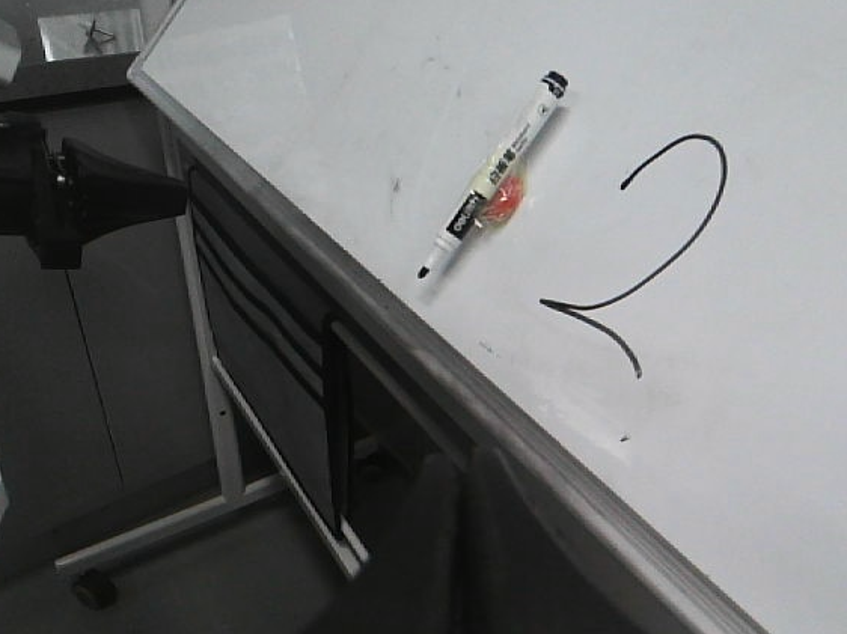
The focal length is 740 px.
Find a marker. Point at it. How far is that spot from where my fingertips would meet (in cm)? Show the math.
Where the fingertips would meet: at (472, 506), depth ≈ 11.7 cm
Marker: at (490, 175), depth ≈ 41.1 cm
Forward = object depth − fingertip depth = 41.1 − 11.7 = 29.4 cm
Right of the fingertips ≈ 1.2 cm
Down from the fingertips ≈ -10.5 cm
Straight-line distance = √(forward² + right² + down²) = √(29.4² + 1.2² + (-10.5)²) = 31.2 cm
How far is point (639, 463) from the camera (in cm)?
32.1
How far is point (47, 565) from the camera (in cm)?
130.6
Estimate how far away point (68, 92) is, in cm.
94.5
